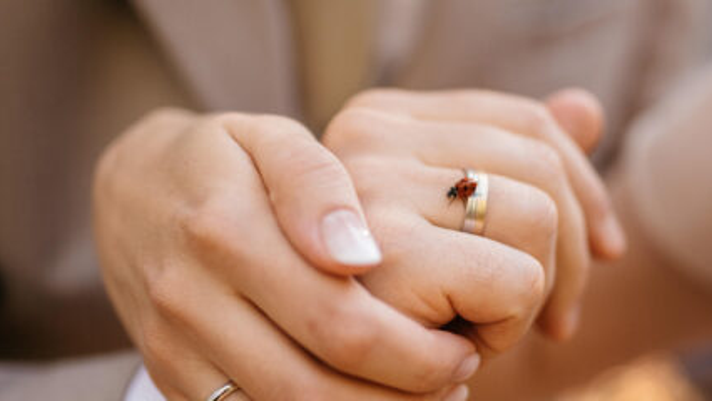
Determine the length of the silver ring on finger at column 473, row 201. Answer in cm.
1.9
